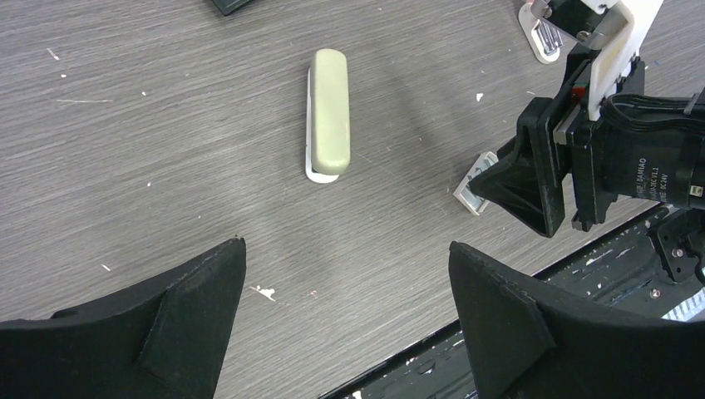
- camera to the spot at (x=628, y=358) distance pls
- Approximately 2.1 inches.
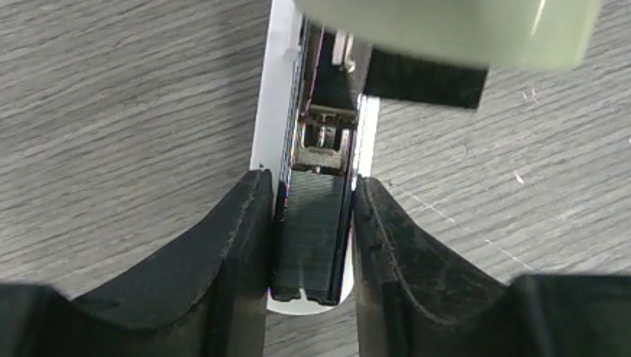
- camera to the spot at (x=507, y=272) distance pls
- Approximately 6.8 inches.
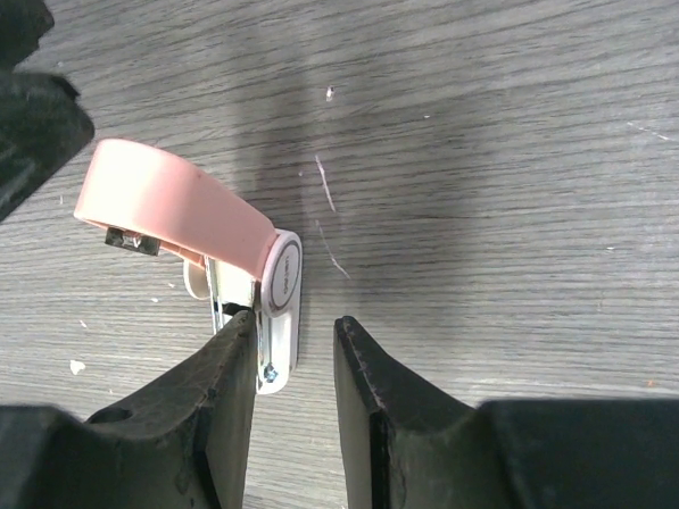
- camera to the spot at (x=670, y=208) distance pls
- Approximately 4.7 inches.
